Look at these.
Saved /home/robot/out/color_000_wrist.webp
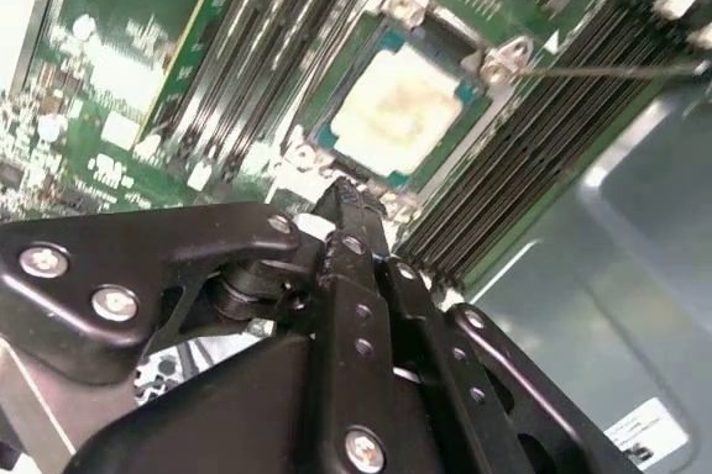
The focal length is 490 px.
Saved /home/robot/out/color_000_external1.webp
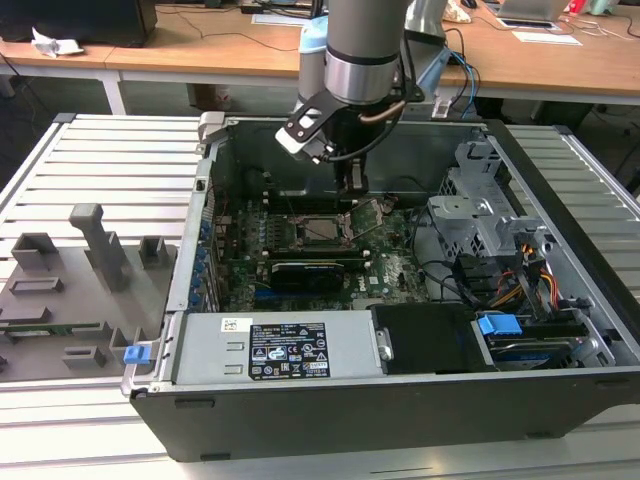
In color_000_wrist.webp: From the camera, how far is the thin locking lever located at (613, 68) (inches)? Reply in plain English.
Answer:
From the lens, the thin locking lever located at (613, 68) is about 7.7 in away.
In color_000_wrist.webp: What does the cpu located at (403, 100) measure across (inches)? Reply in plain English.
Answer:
The width across the cpu located at (403, 100) works out to 1.7 in.
